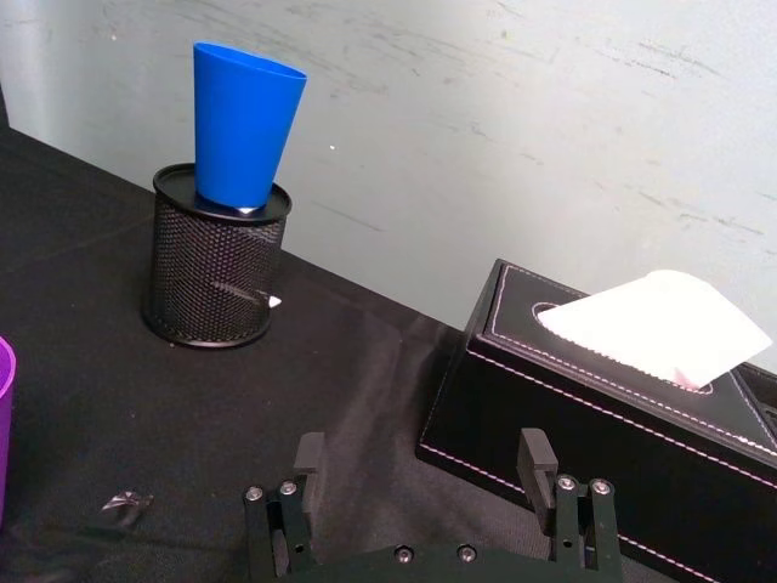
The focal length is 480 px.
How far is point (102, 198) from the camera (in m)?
0.448
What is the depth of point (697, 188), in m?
0.559
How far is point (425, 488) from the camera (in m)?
0.269
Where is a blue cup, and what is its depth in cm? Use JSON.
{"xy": [247, 94], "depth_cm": 25.1}
